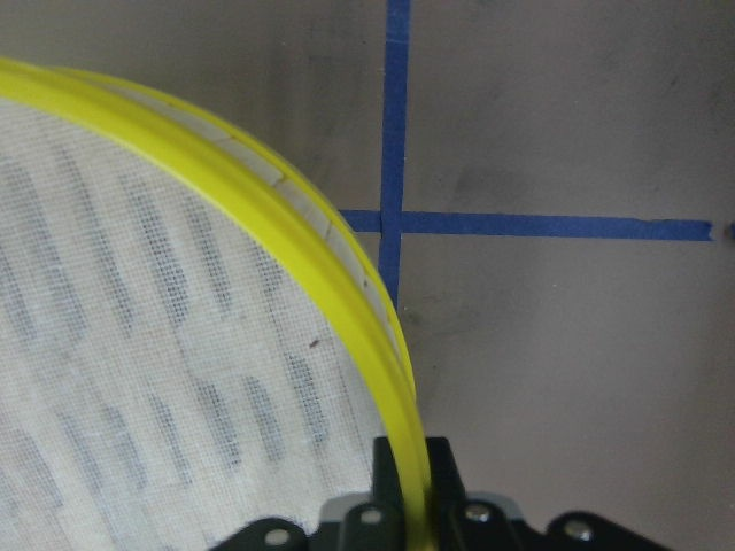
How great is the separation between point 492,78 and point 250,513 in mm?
194

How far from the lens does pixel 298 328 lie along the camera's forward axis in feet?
0.49

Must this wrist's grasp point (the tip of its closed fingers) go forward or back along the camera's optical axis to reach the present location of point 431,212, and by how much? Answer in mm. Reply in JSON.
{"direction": "forward", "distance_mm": 83}

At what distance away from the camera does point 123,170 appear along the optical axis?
135 mm

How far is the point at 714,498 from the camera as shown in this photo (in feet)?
0.96

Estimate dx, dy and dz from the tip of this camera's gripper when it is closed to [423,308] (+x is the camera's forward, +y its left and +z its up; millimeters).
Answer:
(95, -13, 43)

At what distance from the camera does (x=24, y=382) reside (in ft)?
0.50

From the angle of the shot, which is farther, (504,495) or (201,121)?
(504,495)

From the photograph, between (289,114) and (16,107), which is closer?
(16,107)

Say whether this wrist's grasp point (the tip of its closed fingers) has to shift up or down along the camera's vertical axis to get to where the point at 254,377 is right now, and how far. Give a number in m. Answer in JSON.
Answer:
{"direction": "up", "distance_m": 0.029}

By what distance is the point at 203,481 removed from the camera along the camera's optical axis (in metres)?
0.16

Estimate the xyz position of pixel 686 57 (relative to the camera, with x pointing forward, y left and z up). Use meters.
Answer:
(0.233, -0.137, 0.094)

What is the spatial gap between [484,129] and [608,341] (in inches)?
4.83

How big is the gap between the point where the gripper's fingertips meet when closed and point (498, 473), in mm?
140

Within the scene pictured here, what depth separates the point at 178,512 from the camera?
166 mm

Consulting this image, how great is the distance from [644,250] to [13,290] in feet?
0.83

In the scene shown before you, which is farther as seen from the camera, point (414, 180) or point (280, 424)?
point (414, 180)

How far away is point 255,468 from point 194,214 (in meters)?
0.08

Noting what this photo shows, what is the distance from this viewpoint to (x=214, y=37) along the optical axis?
0.720ft

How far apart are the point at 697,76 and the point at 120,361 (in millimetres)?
258

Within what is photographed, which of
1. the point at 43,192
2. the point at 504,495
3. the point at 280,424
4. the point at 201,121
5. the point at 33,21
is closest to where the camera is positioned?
the point at 201,121

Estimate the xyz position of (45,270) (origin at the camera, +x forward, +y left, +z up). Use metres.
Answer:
(0.145, 0.090, 0.000)

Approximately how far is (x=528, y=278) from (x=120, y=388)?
18.1 centimetres

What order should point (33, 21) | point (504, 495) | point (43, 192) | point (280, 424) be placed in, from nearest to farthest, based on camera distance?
point (43, 192) → point (280, 424) → point (33, 21) → point (504, 495)

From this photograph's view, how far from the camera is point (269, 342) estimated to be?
0.15 metres

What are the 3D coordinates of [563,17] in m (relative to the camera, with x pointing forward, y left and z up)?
(0.226, -0.080, 0.108)

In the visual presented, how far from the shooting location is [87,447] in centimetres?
16.0
